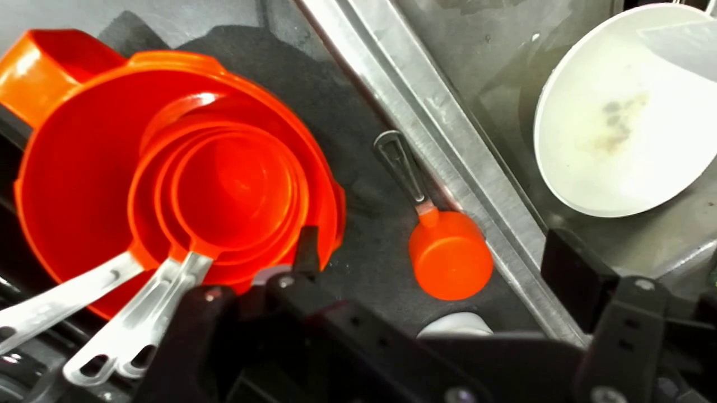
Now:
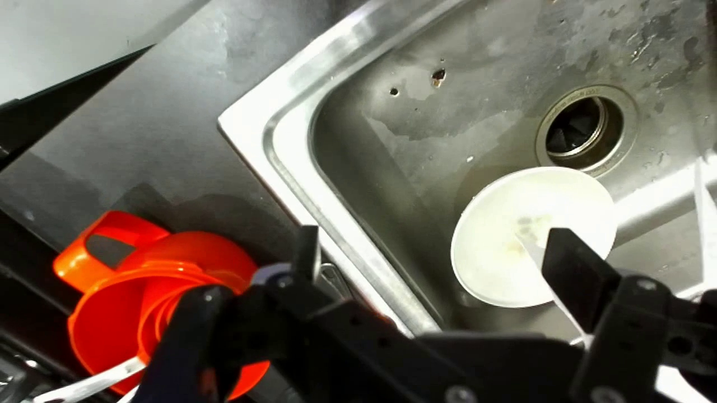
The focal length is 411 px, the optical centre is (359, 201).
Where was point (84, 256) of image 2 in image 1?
[37, 56]
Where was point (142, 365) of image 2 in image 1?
[139, 266]
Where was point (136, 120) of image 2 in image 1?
out of view
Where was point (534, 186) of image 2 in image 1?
[629, 45]
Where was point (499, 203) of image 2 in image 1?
[586, 75]
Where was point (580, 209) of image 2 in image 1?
[687, 75]
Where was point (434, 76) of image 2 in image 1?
out of view
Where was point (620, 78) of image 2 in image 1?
out of view
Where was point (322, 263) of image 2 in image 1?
[383, 131]
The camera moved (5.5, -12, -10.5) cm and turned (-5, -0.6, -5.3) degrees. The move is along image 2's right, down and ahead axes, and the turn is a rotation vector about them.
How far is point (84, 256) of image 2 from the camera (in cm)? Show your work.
Same point in image 1: (37, 56)
Lens distortion: small
Without the rotation = (37, 56) rotated by (5, 0.6, 5.3) degrees = (48, -15)
Shift in y = -15 − 256 = -271 px
Pixels from centre = -15 − 201 = -216 px
Depth = (focal length × move down − pixels from centre × move ahead) ÷ shift = (411 × (-12) − (-216) × (-10.5)) ÷ (-271) = (-4932 − 2268) ÷ (-271) = -7200 ÷ (-271) = 26.6 cm
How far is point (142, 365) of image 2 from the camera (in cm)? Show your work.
Same point in image 1: (139, 266)
Lens distortion: small
Without the rotation = (139, 266) rotated by (5, 0.6, 5.3) degrees = (143, 209)
Shift in y = 209 − 365 = -156 px
Pixels from centre = 209 − 201 = 8 px
Depth = (focal length × move down − pixels from centre × move ahead) ÷ shift = (411 × (-12) − 8 × (-10.5)) ÷ (-156) = (-4932 − (-84)) ÷ (-156) = -4848 ÷ (-156) = 31.1 cm
